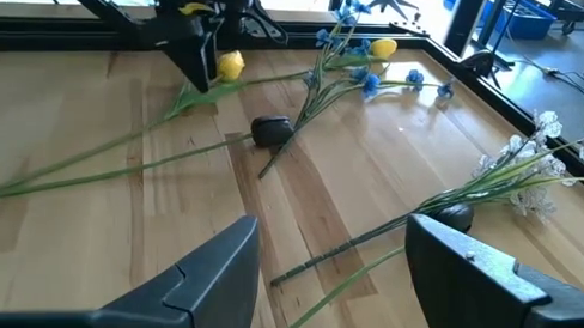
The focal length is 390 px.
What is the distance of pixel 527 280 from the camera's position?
0.066m

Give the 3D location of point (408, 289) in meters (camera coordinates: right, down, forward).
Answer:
(0.097, 0.104, 0.320)

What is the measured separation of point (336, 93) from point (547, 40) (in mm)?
4114

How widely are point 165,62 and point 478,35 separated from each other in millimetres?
3460

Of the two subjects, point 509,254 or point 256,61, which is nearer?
point 509,254

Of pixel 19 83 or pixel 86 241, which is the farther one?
pixel 19 83

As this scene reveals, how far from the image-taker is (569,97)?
2793 millimetres

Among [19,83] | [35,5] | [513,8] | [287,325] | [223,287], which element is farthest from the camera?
[513,8]

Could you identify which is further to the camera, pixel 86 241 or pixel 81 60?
pixel 81 60

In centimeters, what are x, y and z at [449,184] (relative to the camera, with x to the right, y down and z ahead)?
(17.6, 2.3, 43.1)

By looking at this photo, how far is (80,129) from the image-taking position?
0.425 m

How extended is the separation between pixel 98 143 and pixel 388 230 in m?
0.309

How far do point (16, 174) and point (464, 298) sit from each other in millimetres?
411

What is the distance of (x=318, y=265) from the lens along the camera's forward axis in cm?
32.8

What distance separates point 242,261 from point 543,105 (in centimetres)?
313.7

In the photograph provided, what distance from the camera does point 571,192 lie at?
1.471ft

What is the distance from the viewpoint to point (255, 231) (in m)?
0.095

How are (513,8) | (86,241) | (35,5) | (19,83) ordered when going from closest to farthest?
(86,241) < (19,83) < (35,5) < (513,8)

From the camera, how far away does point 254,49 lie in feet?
2.088

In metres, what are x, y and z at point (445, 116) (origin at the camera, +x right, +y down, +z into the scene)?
(0.218, -0.067, 0.547)

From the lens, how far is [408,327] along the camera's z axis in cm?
29.4

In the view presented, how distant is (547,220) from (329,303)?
26.8 centimetres

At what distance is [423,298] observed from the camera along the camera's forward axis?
0.310ft
